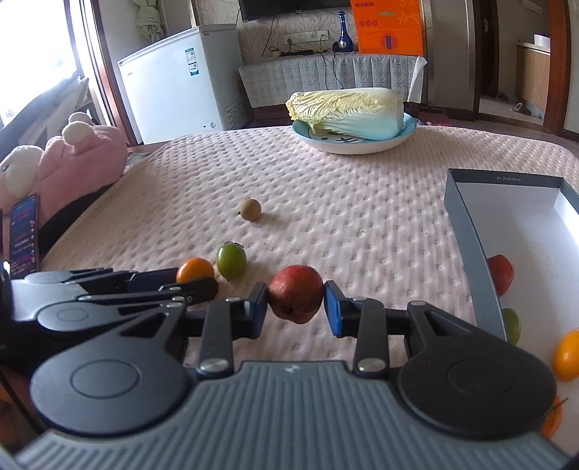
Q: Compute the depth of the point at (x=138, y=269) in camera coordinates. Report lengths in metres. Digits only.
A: 0.254
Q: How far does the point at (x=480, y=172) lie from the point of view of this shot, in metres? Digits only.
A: 0.231
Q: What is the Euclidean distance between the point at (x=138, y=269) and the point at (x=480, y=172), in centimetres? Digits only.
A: 38.2
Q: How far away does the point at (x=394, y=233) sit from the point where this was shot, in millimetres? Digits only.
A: 242
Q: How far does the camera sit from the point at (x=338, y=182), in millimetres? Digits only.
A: 327
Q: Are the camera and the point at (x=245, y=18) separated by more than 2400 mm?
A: Nope
